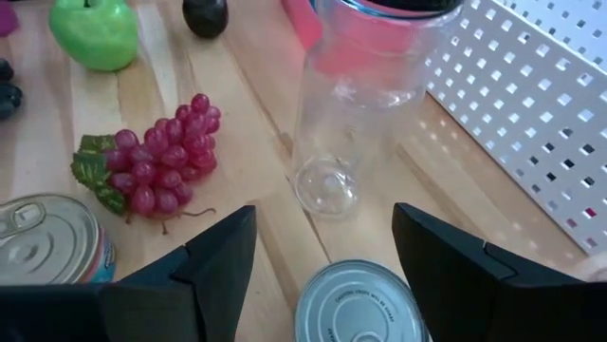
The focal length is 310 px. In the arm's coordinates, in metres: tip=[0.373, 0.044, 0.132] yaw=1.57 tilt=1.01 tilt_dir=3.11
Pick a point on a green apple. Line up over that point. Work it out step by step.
Green apple: pixel (93, 28)
Spot straight below the gripper: (311, 303)
Gap right in the image ≈ -0.216 m
Gap up in the image ≈ 0.245 m
Image right, in the arm's axes = (cos(yaw), sin(yaw)) = (cos(1.57), sin(1.57)) = (0.001, 1.000)
Image up, in the arm's axes = (-sin(yaw), cos(yaw)) = (-1.000, 0.001)
Move = gap right × image right + gap up × image up = -0.216 × (0.001, 1.000) + 0.245 × (-1.000, 0.001) = (-0.245, -0.216) m
Target = tip + move = (0.373, 0.044) + (-0.245, -0.216) = (0.128, -0.172) m
Distance to move = √((-0.245)² + (-0.216)²) = 0.327 m
Lined up before moving (within 0.02 m)? 0.327 ≥ 0.02, so no
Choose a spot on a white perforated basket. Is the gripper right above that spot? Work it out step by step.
White perforated basket: pixel (517, 84)
Spot straight below the gripper: (311, 303)
Gap right in the image ≈ 0.192 m
Gap up in the image ≈ 0.182 m
Image right, in the arm's axes = (cos(yaw), sin(yaw)) = (cos(1.57), sin(1.57)) = (0.001, 1.000)
Image up, in the arm's axes = (-sin(yaw), cos(yaw)) = (-1.000, 0.001)
Move = gap right × image right + gap up × image up = 0.192 × (0.001, 1.000) + 0.182 × (-1.000, 0.001) = (-0.182, 0.192) m
Target = tip + move = (0.373, 0.044) + (-0.182, 0.192) = (0.191, 0.236) m
Distance to move = √((-0.182)² + 0.192²) = 0.265 m
Lined up (within 0.02 m)? 0.265 ≥ 0.02, so no
